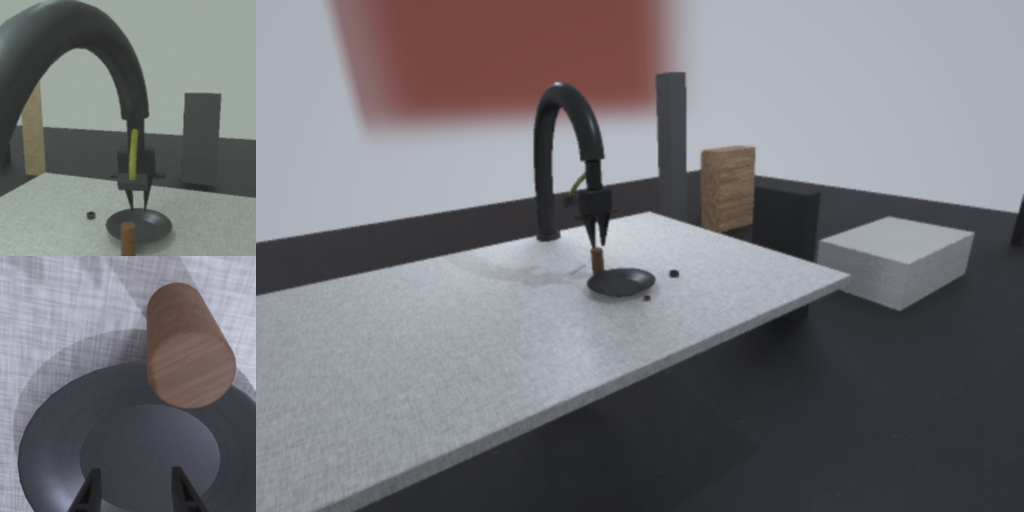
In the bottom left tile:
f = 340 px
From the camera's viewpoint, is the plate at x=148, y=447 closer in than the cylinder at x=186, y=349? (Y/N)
N
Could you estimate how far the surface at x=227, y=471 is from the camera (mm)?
Approx. 252 mm
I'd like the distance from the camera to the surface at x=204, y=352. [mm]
Approx. 129 mm
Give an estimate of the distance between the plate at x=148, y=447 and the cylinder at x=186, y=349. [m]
Approx. 0.134 m
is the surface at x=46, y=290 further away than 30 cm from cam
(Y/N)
N
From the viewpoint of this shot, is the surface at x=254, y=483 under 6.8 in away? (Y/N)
N
